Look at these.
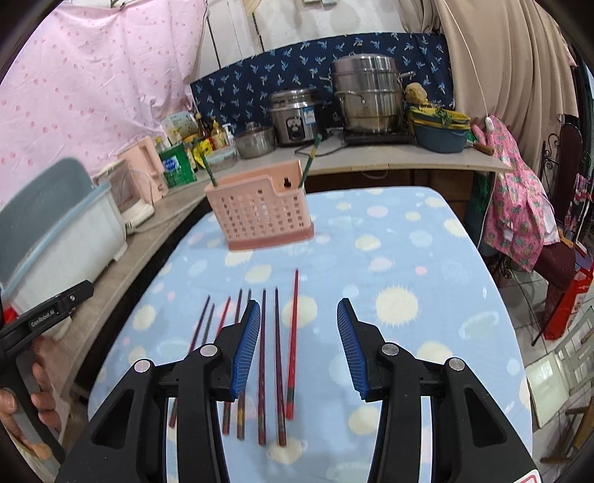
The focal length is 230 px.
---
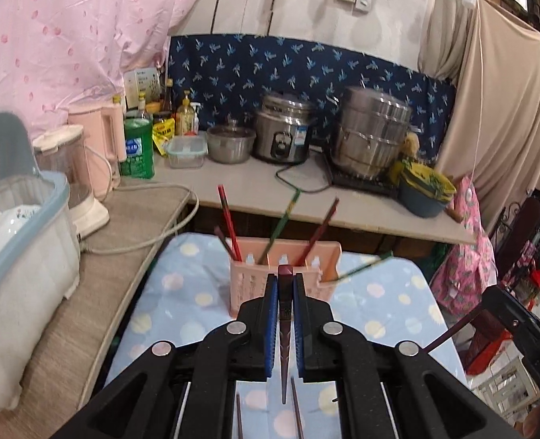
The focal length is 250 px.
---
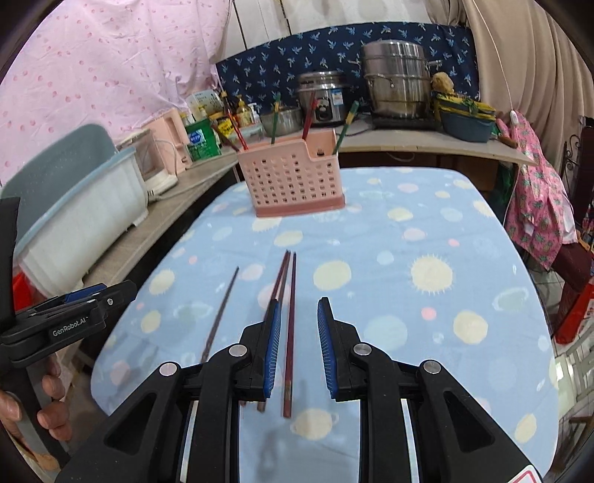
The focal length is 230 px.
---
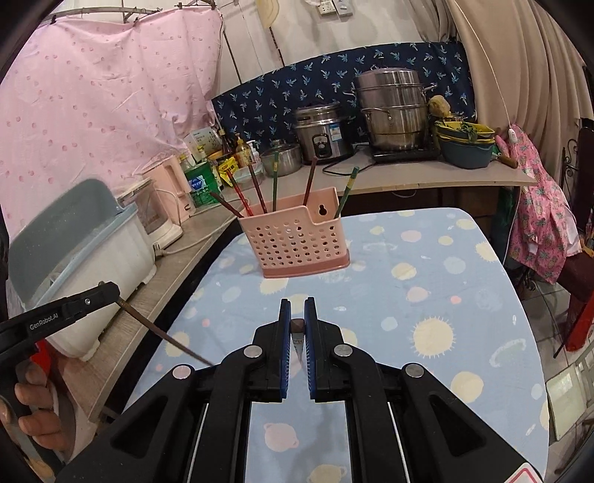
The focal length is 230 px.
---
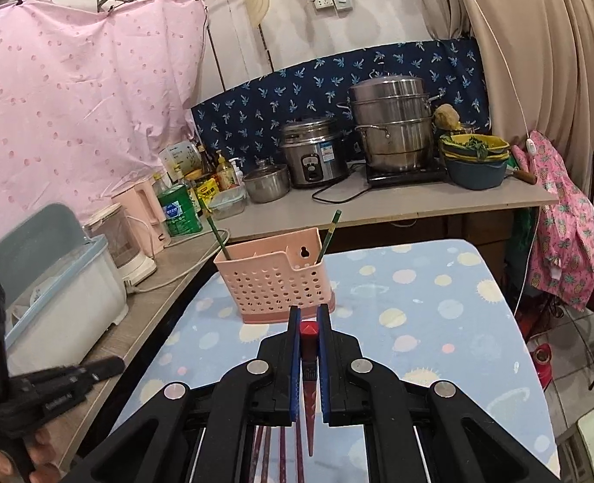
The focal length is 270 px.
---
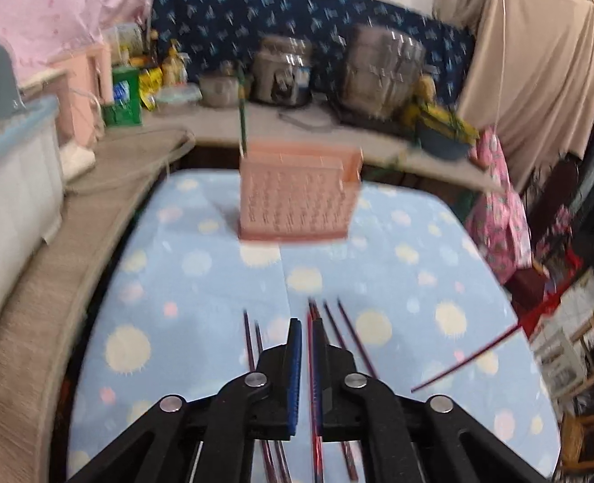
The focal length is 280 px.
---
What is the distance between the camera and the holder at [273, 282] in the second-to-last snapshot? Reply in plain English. 459 mm.
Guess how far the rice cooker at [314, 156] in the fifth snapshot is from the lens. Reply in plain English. Looks like 972 mm.
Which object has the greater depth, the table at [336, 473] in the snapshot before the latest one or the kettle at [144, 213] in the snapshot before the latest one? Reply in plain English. The kettle, I'd say.
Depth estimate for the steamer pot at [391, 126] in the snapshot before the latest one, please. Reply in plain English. Looks like 760 mm.
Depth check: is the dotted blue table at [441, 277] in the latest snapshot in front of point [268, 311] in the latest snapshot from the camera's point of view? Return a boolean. false
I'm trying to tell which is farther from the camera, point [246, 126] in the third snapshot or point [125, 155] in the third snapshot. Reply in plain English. Point [246, 126] in the third snapshot lies farther out.
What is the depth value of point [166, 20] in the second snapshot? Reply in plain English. About 718 mm.
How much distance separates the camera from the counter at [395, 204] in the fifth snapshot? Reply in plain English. About 743 mm from the camera.
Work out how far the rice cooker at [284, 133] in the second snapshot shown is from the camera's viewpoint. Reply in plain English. It's 872 mm away.
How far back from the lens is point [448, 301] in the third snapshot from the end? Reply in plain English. Depth: 305 mm.
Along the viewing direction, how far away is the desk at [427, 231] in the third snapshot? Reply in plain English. Around 337 mm.
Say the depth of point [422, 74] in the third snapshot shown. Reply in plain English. 574 mm or so.
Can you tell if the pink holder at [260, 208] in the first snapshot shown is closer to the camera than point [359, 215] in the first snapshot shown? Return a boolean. true
